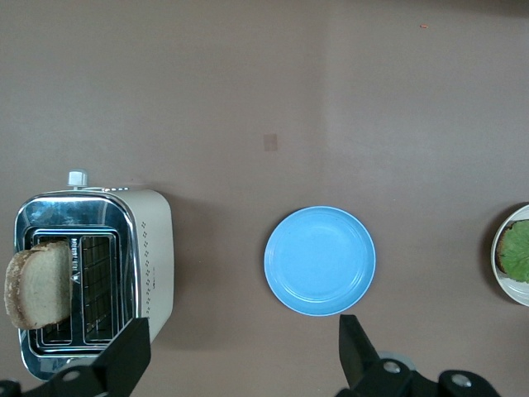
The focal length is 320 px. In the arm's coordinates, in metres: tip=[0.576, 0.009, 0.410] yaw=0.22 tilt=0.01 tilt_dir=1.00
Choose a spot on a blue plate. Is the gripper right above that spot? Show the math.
Blue plate: at (320, 260)
Where the gripper would land: (259, 218)
Offset right in the image ≈ 0.108 m
Offset up in the image ≈ -0.077 m
Image right, in the arm's axes = (cos(yaw), sin(yaw)) = (cos(0.22), sin(0.22)) = (0.976, 0.218)
Image up, in the arm's axes = (-sin(yaw), cos(yaw)) = (-0.218, 0.976)
Move = offset right · image right + offset up · image up = 0.108 · (0.976, 0.218) + (-0.077) · (-0.218, 0.976) = (0.122, -0.052) m
Goal = tip + move = (0.576, 0.009) + (0.122, -0.052) = (0.698, -0.043) m
Distance to move = √(0.122² + (-0.052)²) = 0.133 m
Lined up (within 0.02 m)? 0.133 ≥ 0.02, so no
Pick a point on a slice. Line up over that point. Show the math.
Slice: at (37, 295)
Where the gripper would land: (259, 218)
Offset right in the image ≈ -0.258 m
Offset up in the image ≈ -0.060 m
Image right, in the arm's axes = (cos(yaw), sin(yaw)) = (cos(0.22), sin(0.22)) = (0.976, 0.218)
Image up, in the arm's axes = (-sin(yaw), cos(yaw)) = (-0.218, 0.976)
Move = offset right · image right + offset up · image up = -0.258 · (0.976, 0.218) + (-0.060) · (-0.218, 0.976) = (-0.239, -0.115) m
Goal = tip + move = (0.576, 0.009) + (-0.239, -0.115) = (0.337, -0.106) m
Distance to move = √((-0.239)² + (-0.115)²) = 0.265 m
Already lined up (within 0.02 m)? 0.265 ≥ 0.02, so no
